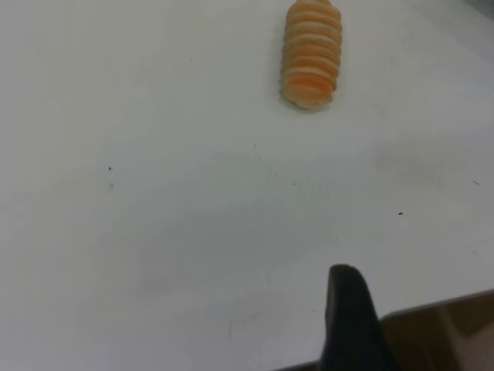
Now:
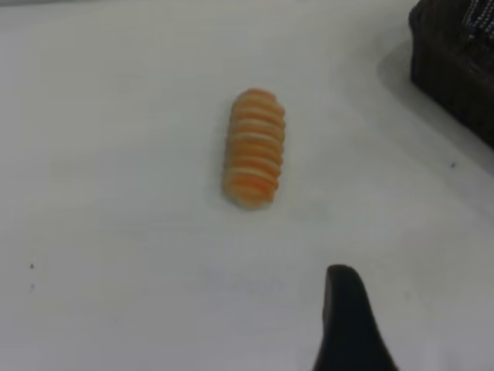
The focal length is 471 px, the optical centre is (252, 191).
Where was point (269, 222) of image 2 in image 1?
[329, 122]
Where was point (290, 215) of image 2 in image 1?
[350, 115]
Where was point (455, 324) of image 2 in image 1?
out of view
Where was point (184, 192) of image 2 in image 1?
[244, 100]
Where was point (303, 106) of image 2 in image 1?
[360, 11]
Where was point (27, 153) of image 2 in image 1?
[99, 75]
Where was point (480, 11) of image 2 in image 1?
out of view
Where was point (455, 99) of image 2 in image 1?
out of view
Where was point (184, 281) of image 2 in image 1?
[248, 179]
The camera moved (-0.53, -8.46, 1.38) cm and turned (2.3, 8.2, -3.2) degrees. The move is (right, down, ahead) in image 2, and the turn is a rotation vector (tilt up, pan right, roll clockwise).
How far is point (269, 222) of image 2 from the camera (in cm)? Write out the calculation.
In image 1: (329, 122)
Lens distortion: small
With the camera's turn undone = (329, 122) rotated by (-2.3, -8.2, 3.2) degrees = (264, 144)
Disparity in y = 144 − 222 = -78 px
Pixels from centre = 144 − 191 = -47 px
Depth = (focal length × move down − pixels from centre × move ahead) / disparity = (471 × (-8.46) − (-47) × 1.38) / (-78) = (-3984.66 − (-64.86)) / (-78) = -3919.8 / (-78) = 50.3 cm
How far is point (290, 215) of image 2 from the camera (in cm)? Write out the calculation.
In image 1: (350, 115)
Lens distortion: small
With the camera's turn undone = (350, 115) rotated by (-2.3, -8.2, 3.2) degrees = (284, 139)
Disparity in y = 139 − 215 = -76 px
Pixels from centre = 139 − 191 = -52 px
Depth = (focal length × move down − pixels from centre × move ahead) / disparity = (471 × (-8.46) − (-52) × 1.38) / (-76) = (-3984.66 − (-71.76)) / (-76) = -3912.9 / (-76) = 51.5 cm
